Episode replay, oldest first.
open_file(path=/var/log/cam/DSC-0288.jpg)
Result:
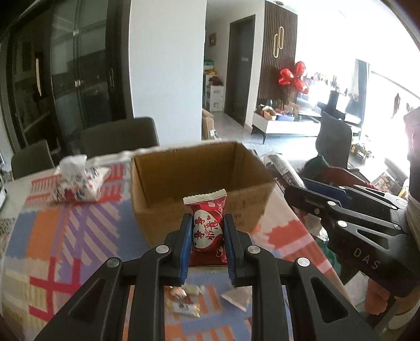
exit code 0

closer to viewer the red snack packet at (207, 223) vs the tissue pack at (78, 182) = the red snack packet
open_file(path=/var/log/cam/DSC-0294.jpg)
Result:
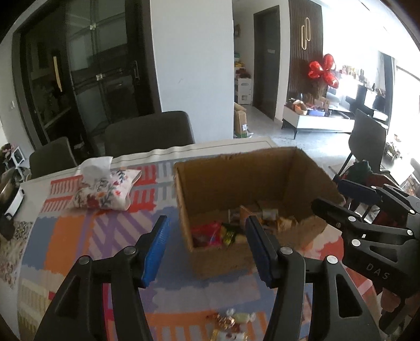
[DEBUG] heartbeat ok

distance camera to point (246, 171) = 11 inches
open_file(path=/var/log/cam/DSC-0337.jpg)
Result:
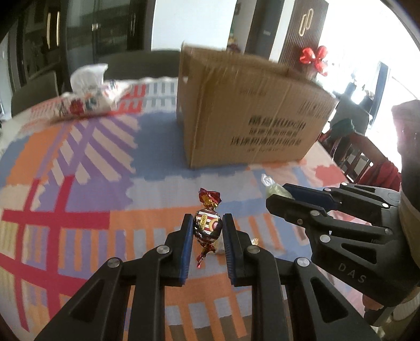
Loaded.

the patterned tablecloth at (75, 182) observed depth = 7 inches
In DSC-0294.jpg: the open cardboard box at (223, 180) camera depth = 12 inches
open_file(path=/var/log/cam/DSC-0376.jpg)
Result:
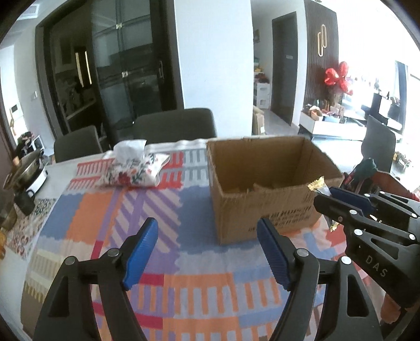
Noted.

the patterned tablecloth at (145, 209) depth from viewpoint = 15 inches
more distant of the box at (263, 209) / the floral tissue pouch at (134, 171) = the floral tissue pouch
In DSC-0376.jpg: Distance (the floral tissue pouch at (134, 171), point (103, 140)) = 79 inches
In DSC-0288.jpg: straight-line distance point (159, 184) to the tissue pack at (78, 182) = 10 inches
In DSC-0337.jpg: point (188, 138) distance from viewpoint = 8 inches
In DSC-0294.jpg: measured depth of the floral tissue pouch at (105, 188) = 14 inches
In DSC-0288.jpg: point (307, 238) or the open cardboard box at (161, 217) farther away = point (307, 238)
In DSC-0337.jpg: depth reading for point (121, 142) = 10 inches
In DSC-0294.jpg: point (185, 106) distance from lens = 49 inches
